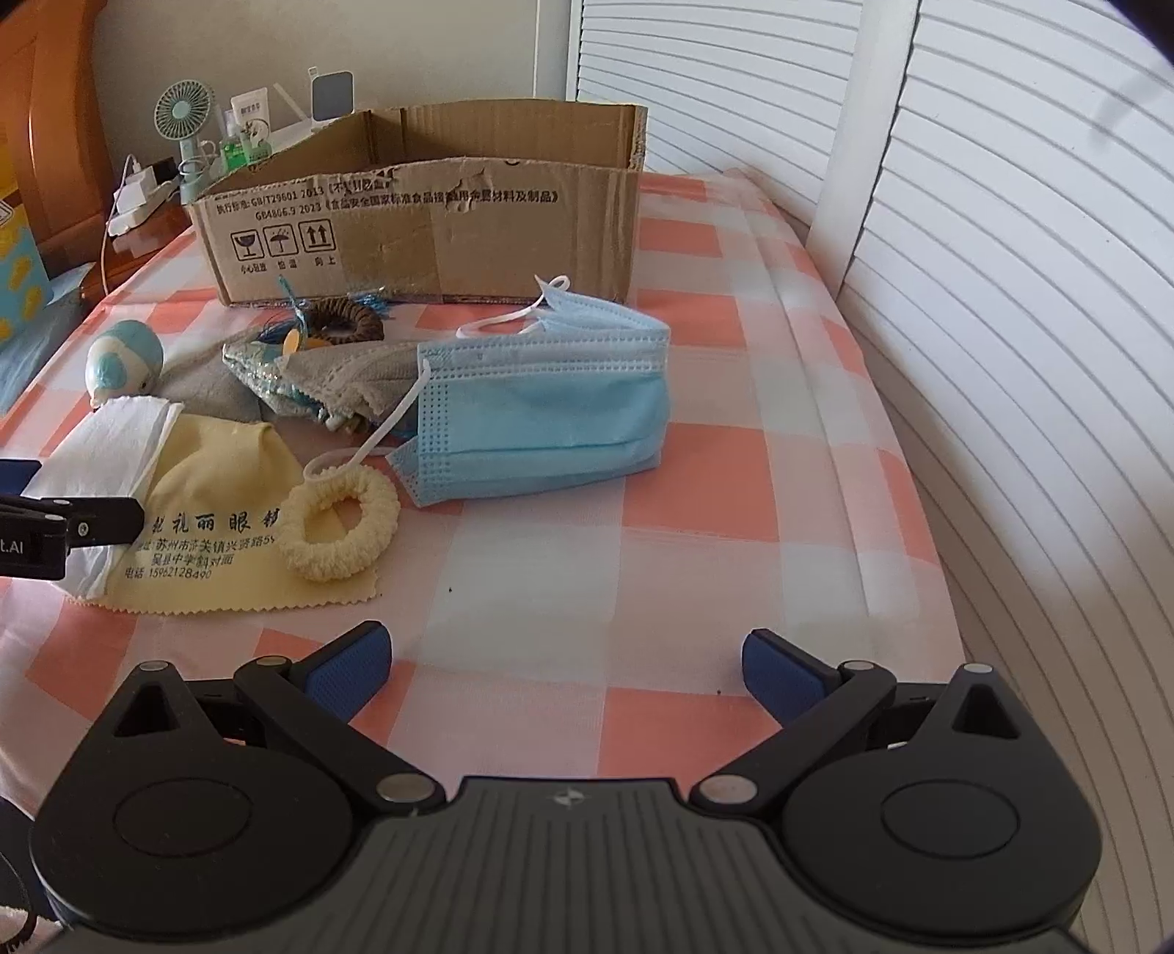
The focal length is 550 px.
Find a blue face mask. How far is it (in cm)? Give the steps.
Position in the image: (564, 402)
Endpoints: (419, 401), (664, 372)
Span in pixels = √((664 - 419)² + (401 - 372)²) = 247 px
True span ≈ 8.2 cm
Depth = focal length · true span / span in pixels = 550 · 8.2 / 247 = 18.3 cm
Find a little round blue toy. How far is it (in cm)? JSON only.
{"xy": [124, 362], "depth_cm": 20.3}
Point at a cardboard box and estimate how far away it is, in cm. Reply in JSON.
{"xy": [450, 200], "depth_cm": 22.8}
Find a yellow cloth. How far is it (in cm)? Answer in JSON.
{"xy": [205, 551], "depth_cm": 16.8}
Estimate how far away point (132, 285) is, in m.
0.314
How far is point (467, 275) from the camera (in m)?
0.261
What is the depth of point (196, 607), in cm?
15.6
